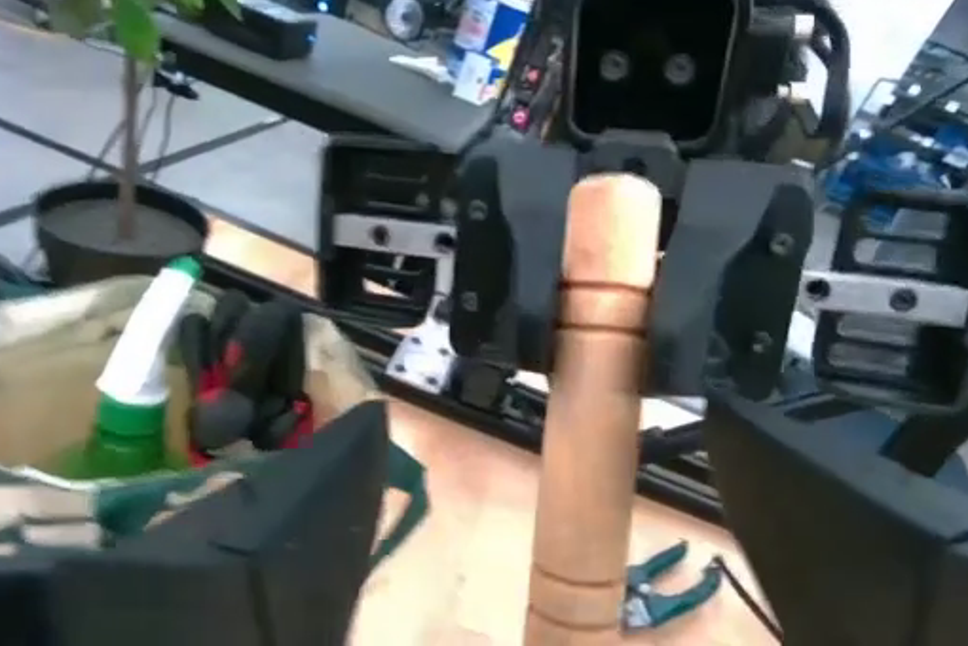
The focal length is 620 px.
If the gripper were lined up over the wooden handle located at (x=587, y=472) but meant to reach the green bottle located at (x=124, y=453), which way should it shift in the image, left or right?
[A] left
[B] right
[A]
Suppose you list the objects from nearest to farthest relative to the camera. Is the wooden handle located at (x=587, y=472) listed later than the green bottle located at (x=124, y=453)?
[A] no
[B] yes
[A]
Sorting items by how far they are from the camera, farthest first, does the green bottle located at (x=124, y=453) come after the wooden handle located at (x=587, y=472)?
[A] no
[B] yes
[A]
For an arm entering from the left edge of the camera's view, which of the green bottle located at (x=124, y=453) or the wooden handle located at (x=587, y=472) is first in line?
[A] the green bottle
[B] the wooden handle
[A]
